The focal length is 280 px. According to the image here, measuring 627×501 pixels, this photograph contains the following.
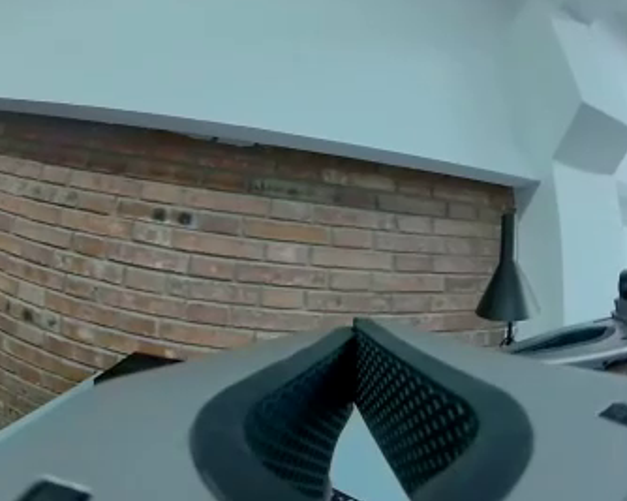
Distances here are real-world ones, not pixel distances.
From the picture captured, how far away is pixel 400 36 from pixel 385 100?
0.269m

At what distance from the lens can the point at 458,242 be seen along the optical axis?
814 millimetres

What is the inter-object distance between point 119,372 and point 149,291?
220mm

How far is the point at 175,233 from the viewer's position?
2.357 ft

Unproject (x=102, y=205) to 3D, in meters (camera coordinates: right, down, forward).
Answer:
(-0.582, -0.096, 0.693)

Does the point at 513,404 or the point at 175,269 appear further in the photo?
the point at 175,269

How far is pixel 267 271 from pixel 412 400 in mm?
686

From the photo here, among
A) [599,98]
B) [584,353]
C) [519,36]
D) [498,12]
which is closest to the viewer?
[584,353]

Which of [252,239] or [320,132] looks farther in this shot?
[252,239]

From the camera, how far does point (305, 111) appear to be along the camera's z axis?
63.5 centimetres

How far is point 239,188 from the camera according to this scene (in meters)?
0.743

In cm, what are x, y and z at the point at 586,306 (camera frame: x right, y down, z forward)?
(83.1, 22.8, 66.0)

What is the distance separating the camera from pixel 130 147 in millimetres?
706

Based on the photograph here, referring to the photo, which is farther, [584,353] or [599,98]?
[599,98]

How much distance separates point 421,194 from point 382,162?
180mm

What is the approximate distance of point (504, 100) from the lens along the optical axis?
72.9 centimetres

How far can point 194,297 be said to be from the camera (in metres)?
0.719

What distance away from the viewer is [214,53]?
608 millimetres

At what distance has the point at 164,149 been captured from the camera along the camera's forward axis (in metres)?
0.719

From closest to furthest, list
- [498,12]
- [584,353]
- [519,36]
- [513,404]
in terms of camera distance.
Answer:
[513,404] → [584,353] → [519,36] → [498,12]

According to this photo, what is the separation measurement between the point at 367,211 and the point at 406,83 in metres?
0.393

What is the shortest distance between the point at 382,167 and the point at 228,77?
0.499m

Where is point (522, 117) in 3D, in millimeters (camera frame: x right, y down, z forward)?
(718, -431, 730)
